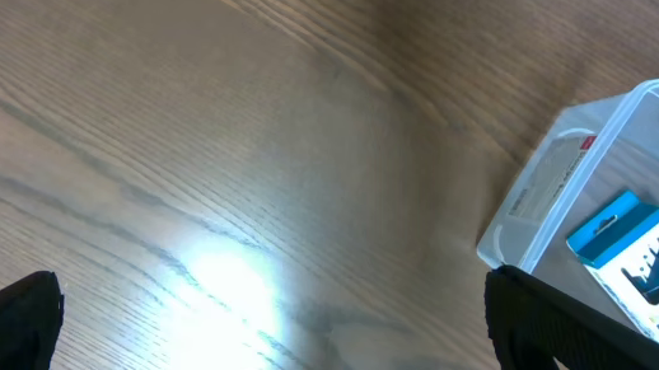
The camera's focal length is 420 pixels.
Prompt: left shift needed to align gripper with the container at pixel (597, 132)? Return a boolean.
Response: False

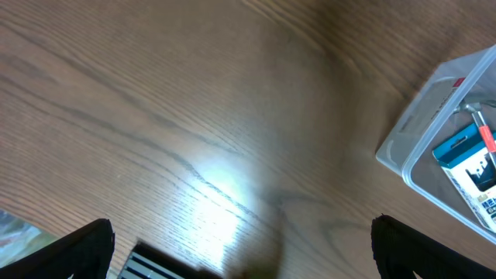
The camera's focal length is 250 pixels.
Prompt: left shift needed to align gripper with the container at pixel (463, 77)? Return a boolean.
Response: False

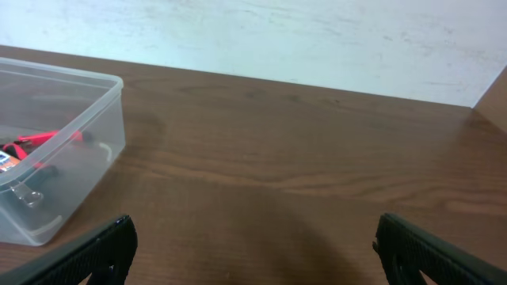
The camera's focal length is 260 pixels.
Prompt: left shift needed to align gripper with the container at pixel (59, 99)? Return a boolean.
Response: True

